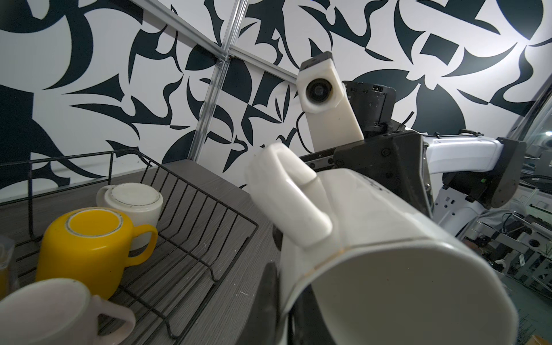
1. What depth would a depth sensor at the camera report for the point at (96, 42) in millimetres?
397 millimeters
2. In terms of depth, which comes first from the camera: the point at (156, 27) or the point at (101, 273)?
the point at (101, 273)
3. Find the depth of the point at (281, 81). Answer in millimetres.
741 millimeters
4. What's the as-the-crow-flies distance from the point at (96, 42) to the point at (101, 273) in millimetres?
430 millimeters
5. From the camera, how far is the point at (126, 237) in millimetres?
244 millimeters
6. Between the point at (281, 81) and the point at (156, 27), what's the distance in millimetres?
407 millimeters
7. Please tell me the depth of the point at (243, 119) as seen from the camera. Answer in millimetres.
797 millimeters
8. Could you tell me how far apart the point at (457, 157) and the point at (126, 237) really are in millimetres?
491 millimeters
